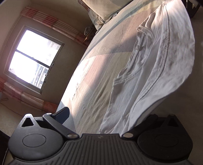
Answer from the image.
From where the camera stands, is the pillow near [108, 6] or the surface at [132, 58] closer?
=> the surface at [132, 58]
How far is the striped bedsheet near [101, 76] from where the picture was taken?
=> 35.4 centimeters
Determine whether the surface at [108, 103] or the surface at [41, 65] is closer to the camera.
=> the surface at [108, 103]
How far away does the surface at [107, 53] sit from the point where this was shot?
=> 40.8 centimeters
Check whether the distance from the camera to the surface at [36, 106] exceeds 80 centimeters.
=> yes
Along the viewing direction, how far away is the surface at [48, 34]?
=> 183.5 centimeters
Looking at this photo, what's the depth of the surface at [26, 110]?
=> 181.7 centimeters
